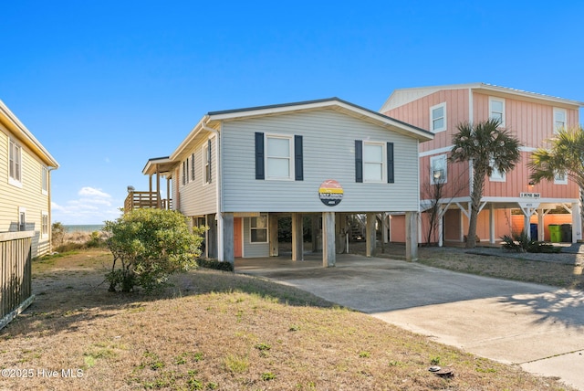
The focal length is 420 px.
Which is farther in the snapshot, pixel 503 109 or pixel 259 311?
pixel 503 109

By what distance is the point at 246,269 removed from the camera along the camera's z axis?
15.1m

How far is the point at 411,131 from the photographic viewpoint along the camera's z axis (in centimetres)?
1622

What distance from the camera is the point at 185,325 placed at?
589cm

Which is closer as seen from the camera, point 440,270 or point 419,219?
point 440,270

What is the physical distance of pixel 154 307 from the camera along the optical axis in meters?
7.13

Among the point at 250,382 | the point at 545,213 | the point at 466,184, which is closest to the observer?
the point at 250,382

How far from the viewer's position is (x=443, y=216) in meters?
25.7

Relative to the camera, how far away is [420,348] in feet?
18.2

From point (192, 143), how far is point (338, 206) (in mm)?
6867

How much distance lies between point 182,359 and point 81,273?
880 centimetres

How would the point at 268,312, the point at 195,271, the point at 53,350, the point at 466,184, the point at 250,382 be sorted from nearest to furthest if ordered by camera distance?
the point at 250,382, the point at 53,350, the point at 268,312, the point at 195,271, the point at 466,184

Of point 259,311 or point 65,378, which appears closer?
point 65,378

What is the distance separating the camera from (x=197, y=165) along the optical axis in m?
17.6

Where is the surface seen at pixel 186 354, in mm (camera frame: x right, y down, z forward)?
(-1210, 1828, 4801)

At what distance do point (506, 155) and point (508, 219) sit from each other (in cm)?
1032

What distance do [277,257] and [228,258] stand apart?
6582 millimetres

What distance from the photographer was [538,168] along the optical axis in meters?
19.8

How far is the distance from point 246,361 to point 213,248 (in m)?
14.8

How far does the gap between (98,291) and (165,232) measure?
227 cm

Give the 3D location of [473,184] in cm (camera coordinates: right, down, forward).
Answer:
(878, -51, 2027)

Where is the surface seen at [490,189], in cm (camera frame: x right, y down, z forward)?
(1007, -30, 2122)

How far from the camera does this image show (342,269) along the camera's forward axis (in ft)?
48.0
